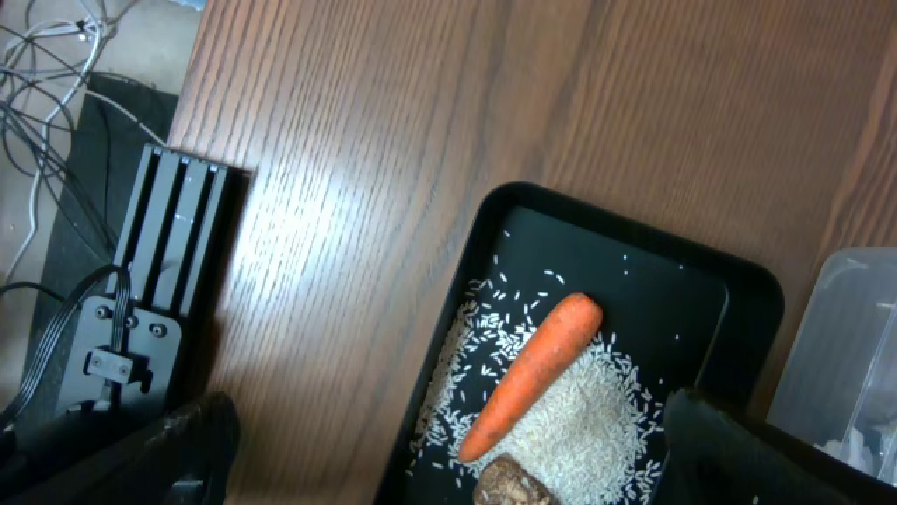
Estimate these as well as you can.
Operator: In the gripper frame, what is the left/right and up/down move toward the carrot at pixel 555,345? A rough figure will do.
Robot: right by 6 cm, then down by 10 cm
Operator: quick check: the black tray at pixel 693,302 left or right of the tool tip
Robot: right
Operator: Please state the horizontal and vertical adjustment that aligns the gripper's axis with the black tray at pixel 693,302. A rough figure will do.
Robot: right by 16 cm, then down by 9 cm
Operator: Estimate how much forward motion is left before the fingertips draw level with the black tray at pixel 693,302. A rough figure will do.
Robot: 18 cm
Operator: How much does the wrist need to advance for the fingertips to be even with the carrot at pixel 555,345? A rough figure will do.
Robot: 16 cm
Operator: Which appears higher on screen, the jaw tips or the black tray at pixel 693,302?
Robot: the black tray at pixel 693,302
